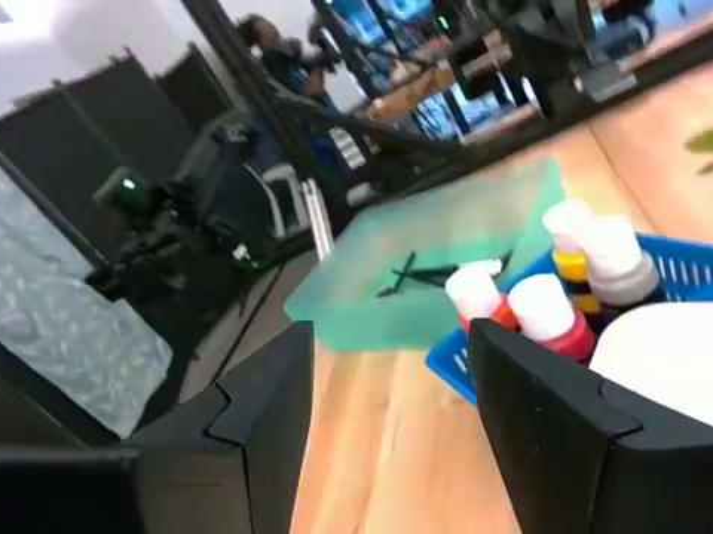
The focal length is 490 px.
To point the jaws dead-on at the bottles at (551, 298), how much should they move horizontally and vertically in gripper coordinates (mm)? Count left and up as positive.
(-87, -46)
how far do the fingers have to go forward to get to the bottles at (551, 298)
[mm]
125
